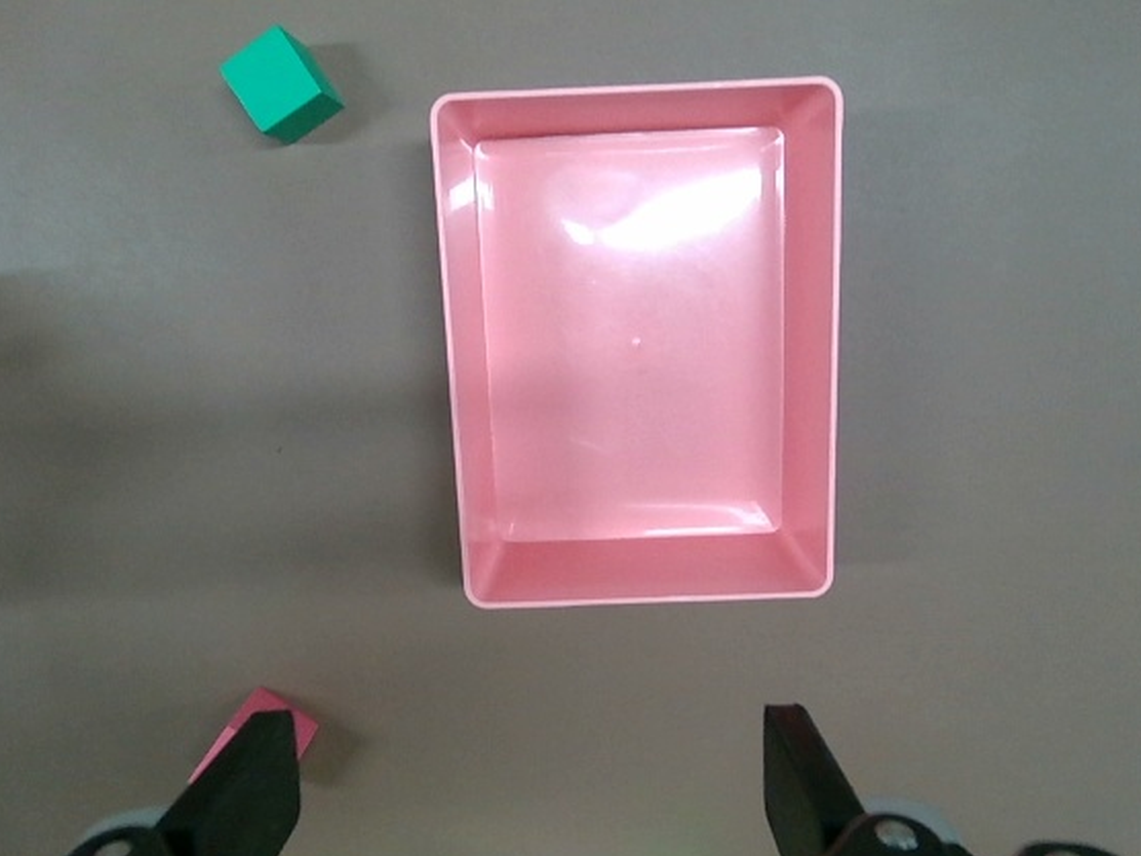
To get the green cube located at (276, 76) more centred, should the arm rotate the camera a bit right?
No.
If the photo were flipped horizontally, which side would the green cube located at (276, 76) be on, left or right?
Right.
